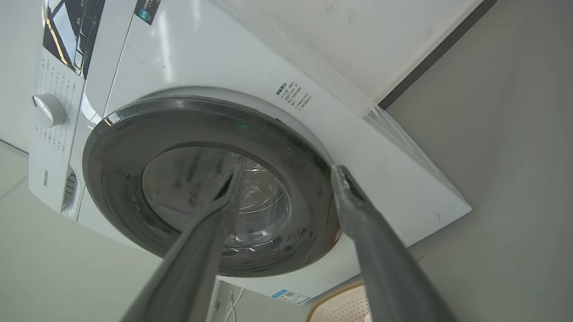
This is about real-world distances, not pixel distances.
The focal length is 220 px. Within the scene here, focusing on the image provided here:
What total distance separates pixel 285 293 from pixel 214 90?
69.2 centimetres

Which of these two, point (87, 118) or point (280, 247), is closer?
point (87, 118)

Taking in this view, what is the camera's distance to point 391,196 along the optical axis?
0.46 meters

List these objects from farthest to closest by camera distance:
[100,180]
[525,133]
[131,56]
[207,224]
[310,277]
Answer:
[310,277] → [525,133] → [100,180] → [131,56] → [207,224]

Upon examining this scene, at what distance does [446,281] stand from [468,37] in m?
0.84

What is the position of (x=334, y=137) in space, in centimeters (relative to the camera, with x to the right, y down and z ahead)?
(8.3, -3.6, 37.2)

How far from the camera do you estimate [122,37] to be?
28.9 centimetres

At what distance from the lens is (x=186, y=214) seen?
1.742ft

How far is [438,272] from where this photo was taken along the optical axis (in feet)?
1.66

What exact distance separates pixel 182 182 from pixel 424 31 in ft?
3.16

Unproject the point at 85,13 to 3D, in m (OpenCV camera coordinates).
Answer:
(-0.265, -0.193, 0.277)

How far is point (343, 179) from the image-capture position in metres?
0.10

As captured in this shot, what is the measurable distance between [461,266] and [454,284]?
0.04 metres

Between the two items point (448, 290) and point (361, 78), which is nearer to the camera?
point (448, 290)

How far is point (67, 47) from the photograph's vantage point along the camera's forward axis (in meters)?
0.30

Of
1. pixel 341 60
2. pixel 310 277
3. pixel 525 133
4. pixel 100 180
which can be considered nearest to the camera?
pixel 100 180

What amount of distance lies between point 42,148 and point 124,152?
22.5cm

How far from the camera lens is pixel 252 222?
1.822 feet

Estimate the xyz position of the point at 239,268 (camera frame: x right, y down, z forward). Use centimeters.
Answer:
(-11.7, 28.3, 56.4)

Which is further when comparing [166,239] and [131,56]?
[166,239]

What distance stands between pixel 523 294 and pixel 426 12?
34.07 inches

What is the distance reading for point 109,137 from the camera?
1.062ft

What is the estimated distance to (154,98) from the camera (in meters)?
0.29
